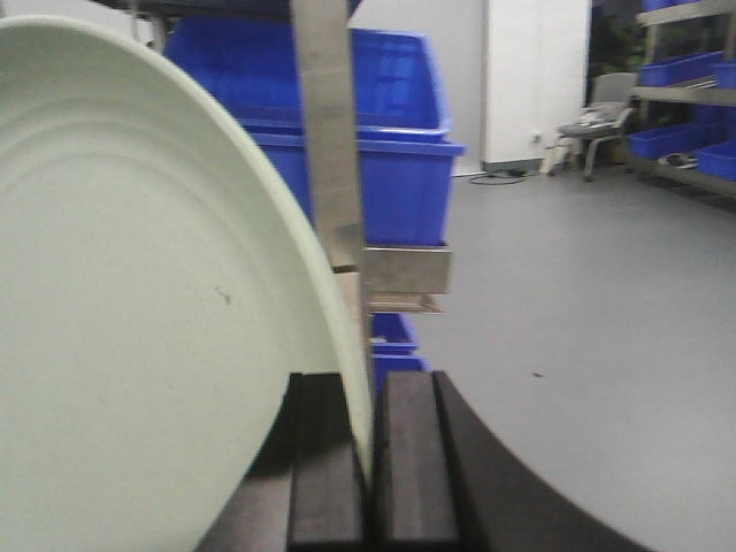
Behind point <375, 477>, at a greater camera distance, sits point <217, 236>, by 6 cm.
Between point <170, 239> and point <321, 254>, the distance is 6 cm.
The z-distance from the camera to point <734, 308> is 202 cm.
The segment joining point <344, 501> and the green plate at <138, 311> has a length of 10 cm.
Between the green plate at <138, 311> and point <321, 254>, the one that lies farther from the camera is the green plate at <138, 311>.
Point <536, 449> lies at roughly 139 cm from the camera.
